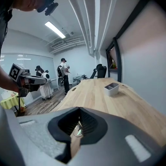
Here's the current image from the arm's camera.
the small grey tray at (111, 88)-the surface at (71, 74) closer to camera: small grey tray at (111, 88)
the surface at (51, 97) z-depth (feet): 7.1
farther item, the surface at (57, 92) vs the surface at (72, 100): surface at (57, 92)
